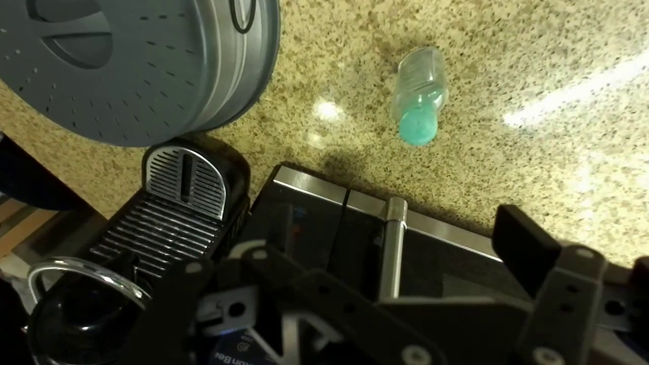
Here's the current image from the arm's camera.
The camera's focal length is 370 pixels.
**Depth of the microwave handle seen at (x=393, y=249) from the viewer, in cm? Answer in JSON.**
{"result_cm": 28.9}

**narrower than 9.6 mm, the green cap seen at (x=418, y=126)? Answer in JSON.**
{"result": false}

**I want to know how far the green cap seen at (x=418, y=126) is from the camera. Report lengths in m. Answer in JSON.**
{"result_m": 0.222}

